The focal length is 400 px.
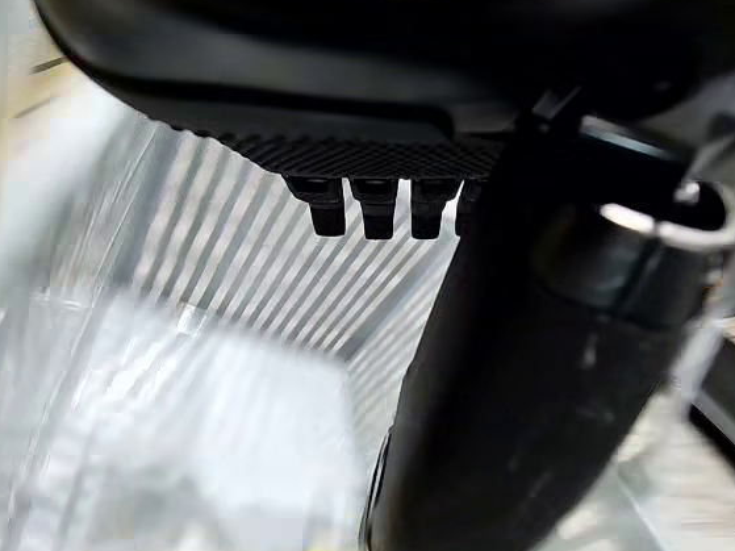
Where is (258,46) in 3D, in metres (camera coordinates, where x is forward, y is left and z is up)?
(0.048, 0.013, 0.027)

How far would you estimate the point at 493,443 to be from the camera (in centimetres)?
6.1

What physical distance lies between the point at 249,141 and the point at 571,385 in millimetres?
67

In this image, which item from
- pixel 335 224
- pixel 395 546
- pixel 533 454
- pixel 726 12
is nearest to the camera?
pixel 726 12

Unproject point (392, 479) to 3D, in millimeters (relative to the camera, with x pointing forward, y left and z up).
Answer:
(84, -6, -44)

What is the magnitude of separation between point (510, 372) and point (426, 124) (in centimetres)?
3.8

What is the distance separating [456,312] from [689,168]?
3.6 cm

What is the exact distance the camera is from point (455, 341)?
0.200 ft

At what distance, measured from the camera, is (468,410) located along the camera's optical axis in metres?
0.061

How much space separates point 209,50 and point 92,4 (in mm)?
12

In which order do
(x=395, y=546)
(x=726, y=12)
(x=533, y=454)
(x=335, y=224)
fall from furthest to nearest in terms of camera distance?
(x=335, y=224)
(x=395, y=546)
(x=533, y=454)
(x=726, y=12)

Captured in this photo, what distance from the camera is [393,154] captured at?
74 millimetres

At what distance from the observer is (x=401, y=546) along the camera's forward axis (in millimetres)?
83

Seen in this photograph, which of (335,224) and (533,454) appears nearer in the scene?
(533,454)

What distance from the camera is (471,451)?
0.208 feet

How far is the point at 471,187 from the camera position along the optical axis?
0.365ft

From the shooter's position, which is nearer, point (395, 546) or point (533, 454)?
point (533, 454)

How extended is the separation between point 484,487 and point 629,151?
56 mm

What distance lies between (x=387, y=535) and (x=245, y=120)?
0.087 m

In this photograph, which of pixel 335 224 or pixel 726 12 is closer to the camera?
pixel 726 12

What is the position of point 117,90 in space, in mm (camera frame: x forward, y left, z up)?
(59, 34, 26)

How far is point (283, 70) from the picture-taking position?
2.01 inches

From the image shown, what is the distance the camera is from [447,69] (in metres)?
0.047
